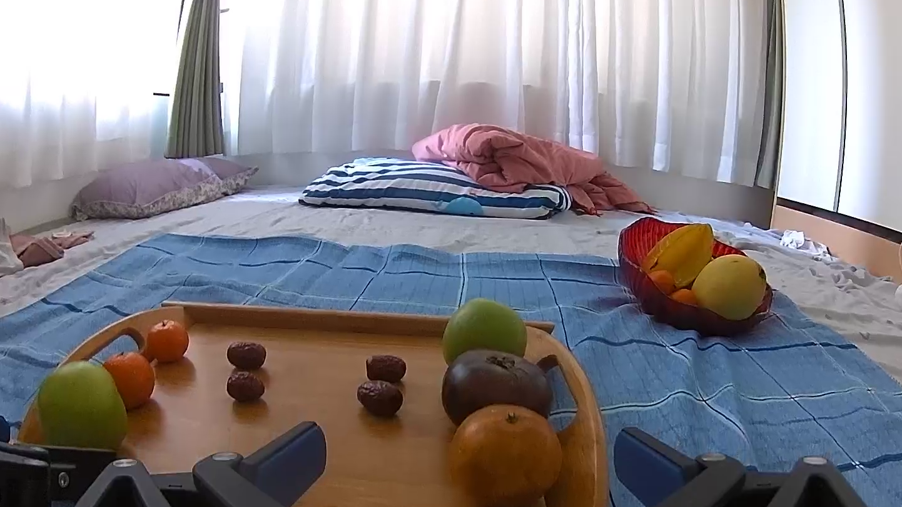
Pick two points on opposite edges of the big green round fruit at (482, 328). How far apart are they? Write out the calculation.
Physical size ≈ 5.7 cm
Edge pixels: (443, 332), (524, 324)
Size in pixels = √((524 - 443)² + (332 - 324)²) = 81 px
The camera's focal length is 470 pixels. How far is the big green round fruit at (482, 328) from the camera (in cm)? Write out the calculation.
Depth = focal length · physical size / size in pixels = 470 · 5.7 / 81 = 33.1 cm
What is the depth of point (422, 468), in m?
0.242
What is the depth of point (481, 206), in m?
1.123
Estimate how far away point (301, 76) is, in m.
1.545
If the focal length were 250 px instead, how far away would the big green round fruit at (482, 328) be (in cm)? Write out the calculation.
Depth = focal length · physical size / size in pixels = 250 · 5.7 / 81 = 17.6 cm
